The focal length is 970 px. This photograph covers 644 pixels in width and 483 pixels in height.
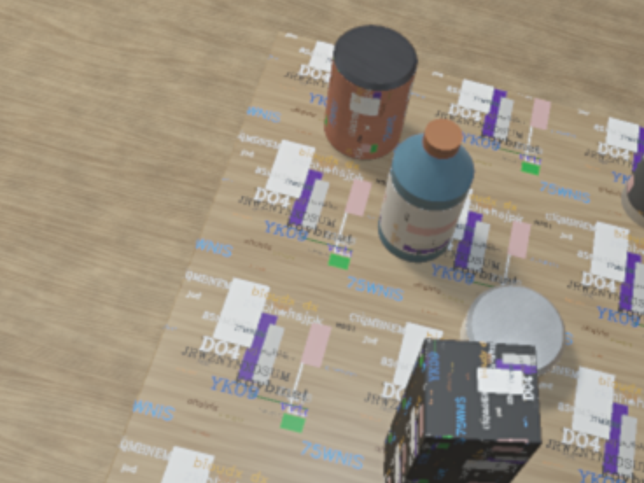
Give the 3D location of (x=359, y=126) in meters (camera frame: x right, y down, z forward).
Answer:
(0.034, -0.102, 0.858)

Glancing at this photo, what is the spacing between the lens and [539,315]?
2.611 ft

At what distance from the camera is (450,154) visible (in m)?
0.746

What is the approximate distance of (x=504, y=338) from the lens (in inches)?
30.83

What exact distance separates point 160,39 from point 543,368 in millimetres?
1518

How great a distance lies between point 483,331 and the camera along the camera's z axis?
785 mm

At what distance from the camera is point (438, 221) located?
794 mm

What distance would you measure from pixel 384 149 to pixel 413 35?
1.330m

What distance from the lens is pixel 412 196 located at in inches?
30.37

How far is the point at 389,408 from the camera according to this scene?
78.3cm

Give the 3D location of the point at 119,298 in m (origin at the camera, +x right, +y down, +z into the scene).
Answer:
(-0.359, 0.102, 1.783)

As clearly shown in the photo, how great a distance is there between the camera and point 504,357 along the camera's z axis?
0.596 metres
